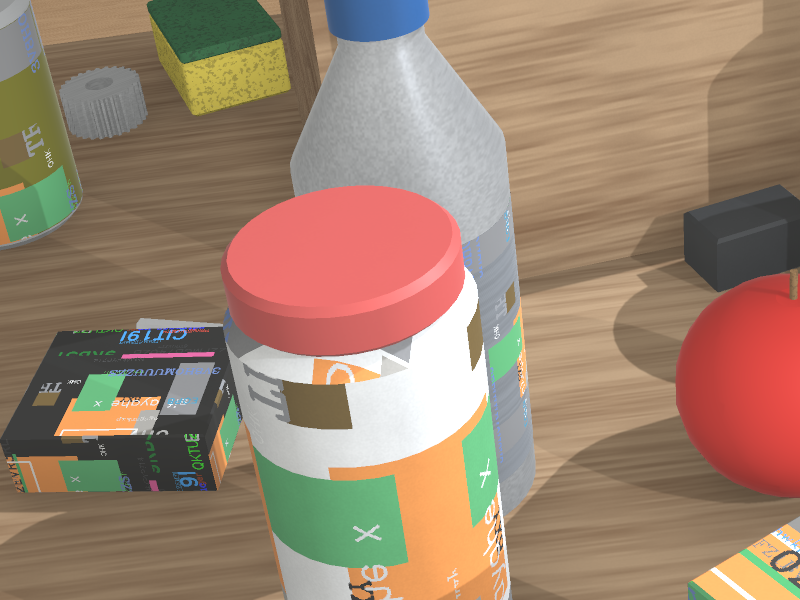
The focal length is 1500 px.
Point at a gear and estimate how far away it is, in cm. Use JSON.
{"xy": [103, 102], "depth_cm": 78.4}
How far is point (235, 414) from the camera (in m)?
0.57
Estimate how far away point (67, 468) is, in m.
0.55
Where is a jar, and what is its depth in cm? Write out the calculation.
Pixel: (366, 398)
Opposite edges: (242, 413), (487, 386)
Apparent size = √((487 − 242)² + (413 − 386)²) = 246 px
Real size ≈ 6.5 cm
Distance from the camera = focal length × real size / apparent size = 1500 × 6.5 / 246 = 39.6 cm
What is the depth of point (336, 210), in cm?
40.1
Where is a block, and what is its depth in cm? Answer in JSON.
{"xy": [744, 237], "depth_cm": 59.6}
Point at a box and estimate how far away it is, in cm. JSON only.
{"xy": [126, 413], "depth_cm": 54.4}
